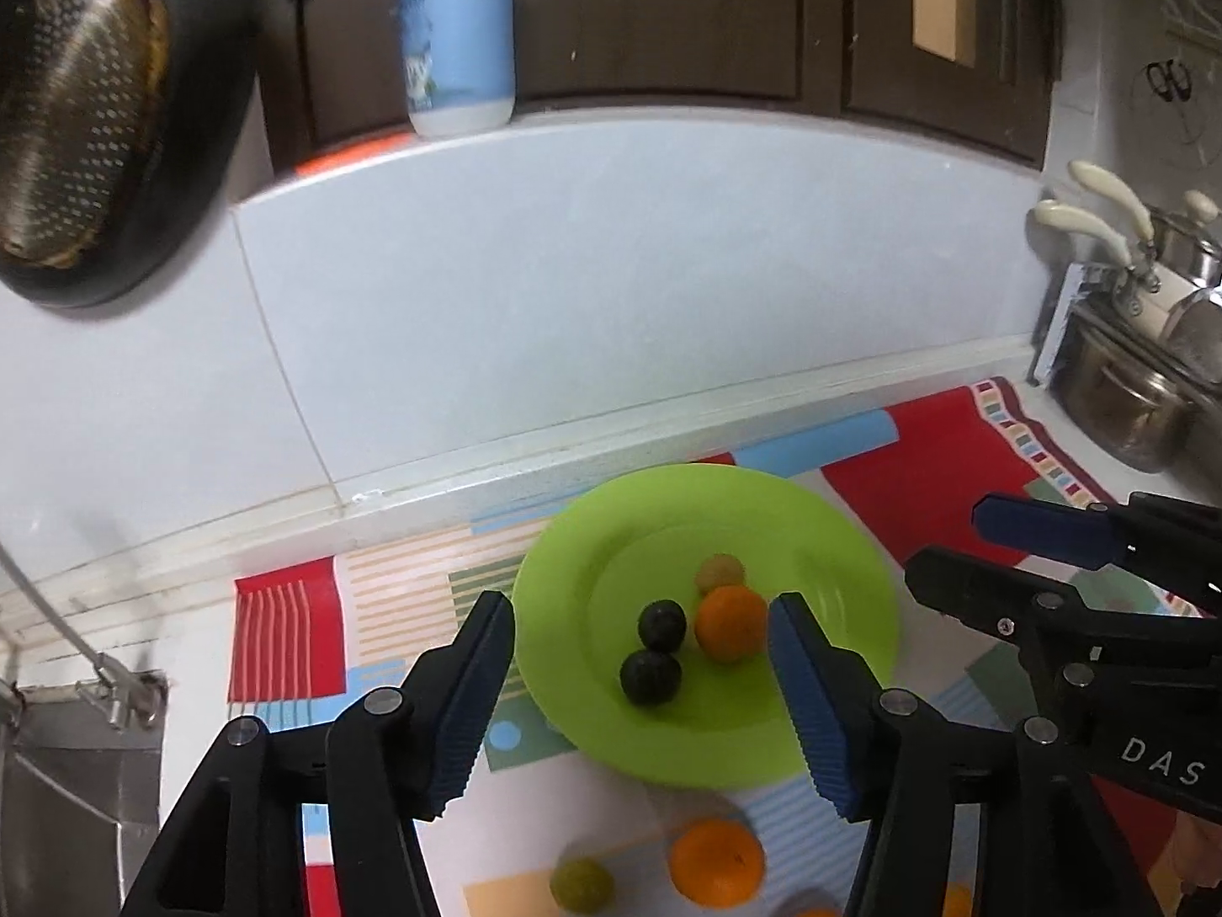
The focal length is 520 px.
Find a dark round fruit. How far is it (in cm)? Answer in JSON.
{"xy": [648, 675], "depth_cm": 23.1}
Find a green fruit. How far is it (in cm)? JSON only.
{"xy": [583, 884], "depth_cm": 15.8}
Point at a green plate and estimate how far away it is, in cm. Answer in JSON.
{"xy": [629, 546], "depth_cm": 31.9}
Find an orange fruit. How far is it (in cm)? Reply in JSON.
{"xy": [714, 857], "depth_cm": 16.0}
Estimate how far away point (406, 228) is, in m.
0.22
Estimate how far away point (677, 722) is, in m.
0.23
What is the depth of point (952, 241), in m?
0.35
